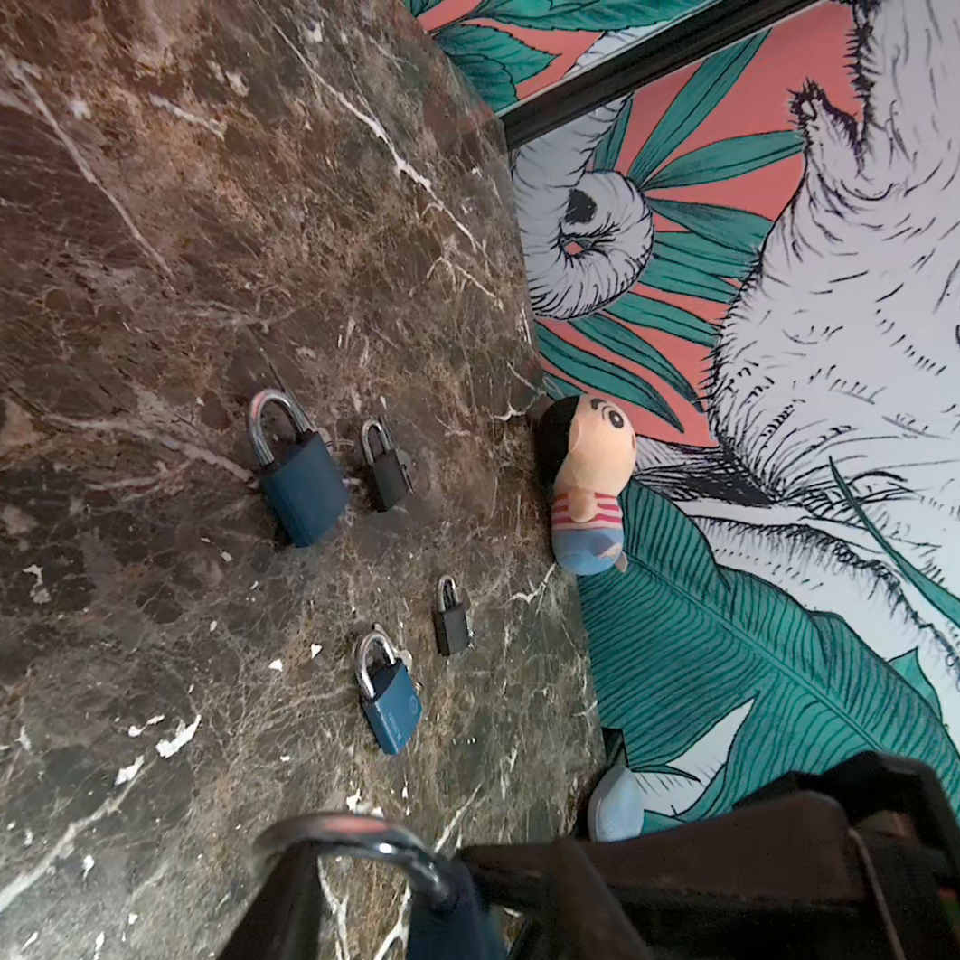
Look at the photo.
Prompt: Work out the camera-relative left/right, up/down and forward/back move that takes the small black padlock at pixel (390, 484) to the spot where the small blue padlock at pixel (305, 491) is. In millimetres, please.
Response: 37 mm to the left, then 8 mm down, then 78 mm back

Prompt: Tell me which way the steel shackle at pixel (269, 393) should move sideways to be centred in the frame.
Response: Right

